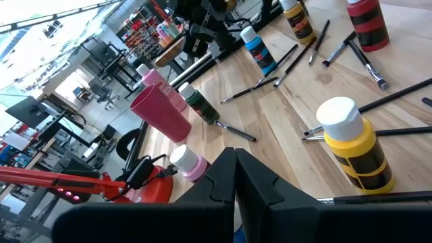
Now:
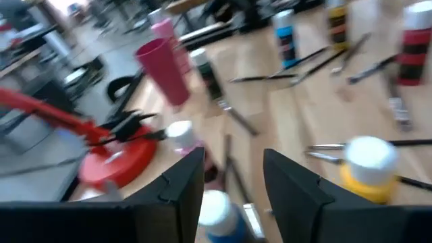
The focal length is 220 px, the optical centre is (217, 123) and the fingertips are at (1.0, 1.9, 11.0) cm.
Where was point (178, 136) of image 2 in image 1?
[178, 158]
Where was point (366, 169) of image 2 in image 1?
[339, 125]
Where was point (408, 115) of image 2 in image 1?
[381, 75]
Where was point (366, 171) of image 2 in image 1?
[339, 127]
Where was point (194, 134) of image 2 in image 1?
[192, 153]
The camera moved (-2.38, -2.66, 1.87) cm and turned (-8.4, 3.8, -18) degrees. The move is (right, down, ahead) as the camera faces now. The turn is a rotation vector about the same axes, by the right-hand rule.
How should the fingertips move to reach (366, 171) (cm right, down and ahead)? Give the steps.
In image 1: (339, 127)
Lens distortion: small
With the camera's turn undone = (339, 127) rotated by (8.4, -3.8, 18) degrees = (318, 130)
Shift in x = 318 − 366 = -48 px
Pixels from centre = 318 − 217 = 101 px
Depth = (focal length × move right − pixels from centre × move ahead) / shift = (220 × (-2.38) − 101 × 1.87) / (-48) = (-523.6 − 188.87) / (-48) = -712.47 / (-48) = 14.8 cm
Right of the camera = (x − centre x) × depth / focal length = (366 − 217) × 14.8 / 220 = 10.0 cm
Down from the camera = (y − centre y) × depth / focal length = (171 − 123) × 14.8 / 220 = 3.2 cm
Offset = (right, down, depth) − fingertips = (10.0, 3.2, 14.8) − (1.0, 1.9, 11.0) = (9.0, 1.3, 3.8) cm
Is that point where the fingertips would close? no
